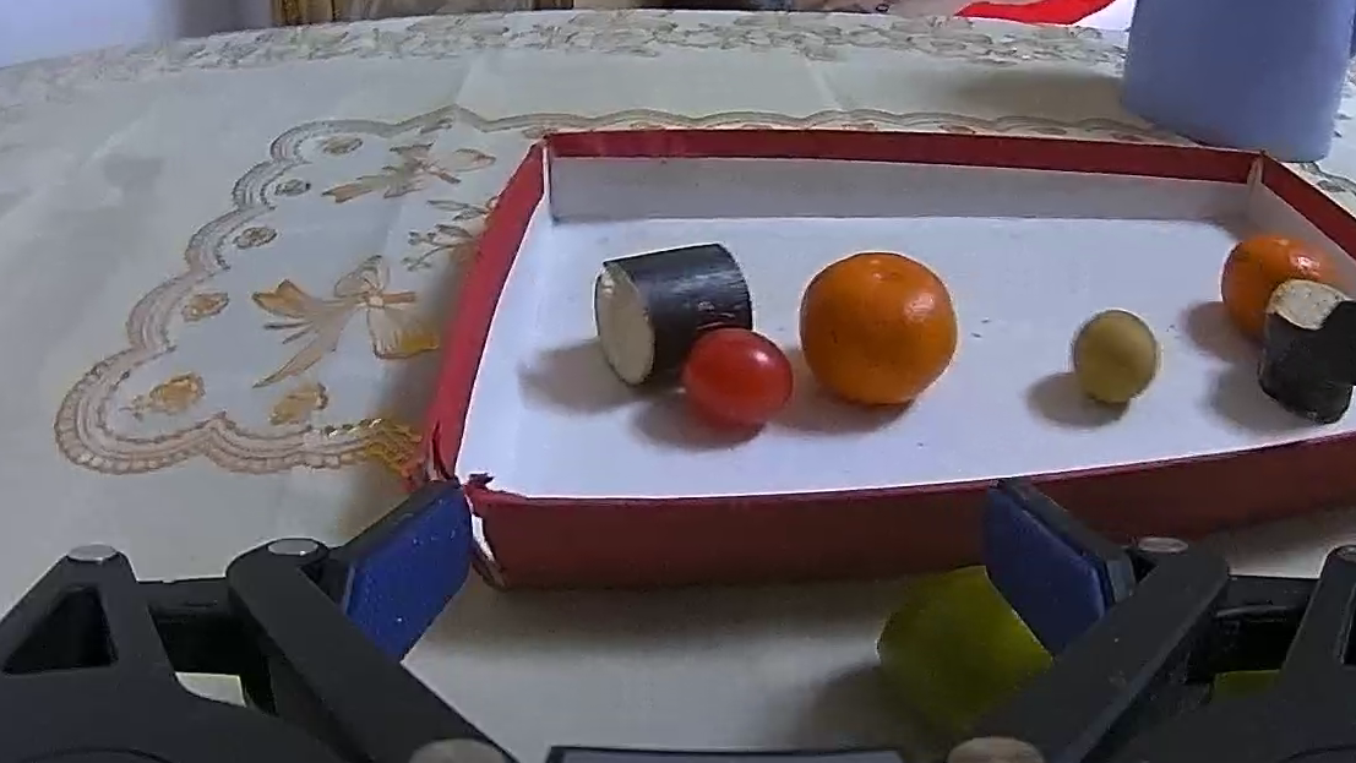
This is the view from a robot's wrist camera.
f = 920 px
the cream cloth @ (141, 301) distance from viewpoint	28.1 centimeters
the small red tomato @ (734, 374) measured width	2.7 centimeters
